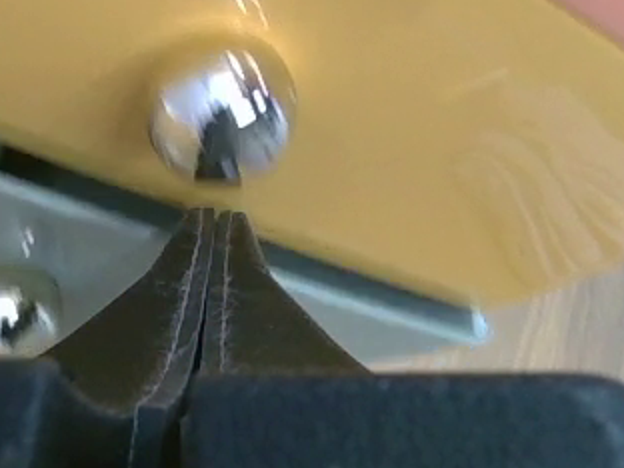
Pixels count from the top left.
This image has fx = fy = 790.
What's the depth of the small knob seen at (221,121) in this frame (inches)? Somewhere near 4.4 inches.
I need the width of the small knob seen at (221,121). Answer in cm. Maybe 2.1 centimeters.
